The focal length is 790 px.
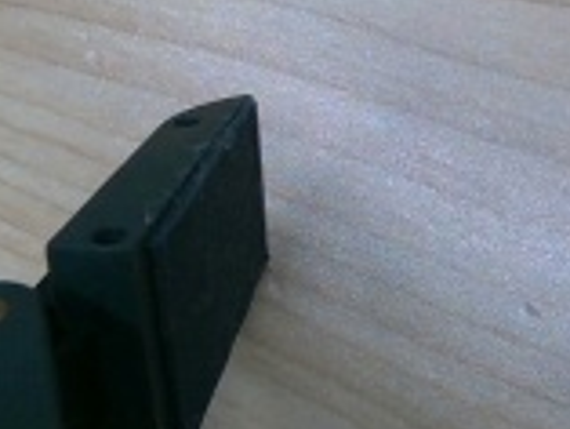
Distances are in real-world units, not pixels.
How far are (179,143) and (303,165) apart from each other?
3.4 cm

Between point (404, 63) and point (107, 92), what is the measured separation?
45mm

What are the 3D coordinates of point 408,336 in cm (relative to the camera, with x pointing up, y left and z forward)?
(-1.5, -1.6, 10.2)

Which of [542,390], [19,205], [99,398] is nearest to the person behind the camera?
[99,398]

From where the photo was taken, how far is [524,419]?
9.5 centimetres

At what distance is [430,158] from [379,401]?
34 millimetres

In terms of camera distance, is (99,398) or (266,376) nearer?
(99,398)

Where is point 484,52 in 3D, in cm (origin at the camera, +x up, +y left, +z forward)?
(2.4, -3.0, 11.5)

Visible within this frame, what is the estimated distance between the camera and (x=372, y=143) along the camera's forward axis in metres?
0.113

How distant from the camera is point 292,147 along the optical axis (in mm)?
115

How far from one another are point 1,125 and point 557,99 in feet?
0.267

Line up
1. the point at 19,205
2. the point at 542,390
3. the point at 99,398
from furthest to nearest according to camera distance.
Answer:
1. the point at 19,205
2. the point at 542,390
3. the point at 99,398

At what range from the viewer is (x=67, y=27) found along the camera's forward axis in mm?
130

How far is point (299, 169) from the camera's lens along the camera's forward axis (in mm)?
113

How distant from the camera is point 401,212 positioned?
0.108 m

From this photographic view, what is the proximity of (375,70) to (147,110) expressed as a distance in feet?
0.112

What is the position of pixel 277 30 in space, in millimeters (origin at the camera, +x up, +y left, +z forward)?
(28, 1, 123)

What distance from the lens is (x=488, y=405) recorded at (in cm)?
9.7

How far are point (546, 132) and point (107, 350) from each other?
0.224 ft

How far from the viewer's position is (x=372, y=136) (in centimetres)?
11.3

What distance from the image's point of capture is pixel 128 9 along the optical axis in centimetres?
12.9

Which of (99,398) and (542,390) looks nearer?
(99,398)
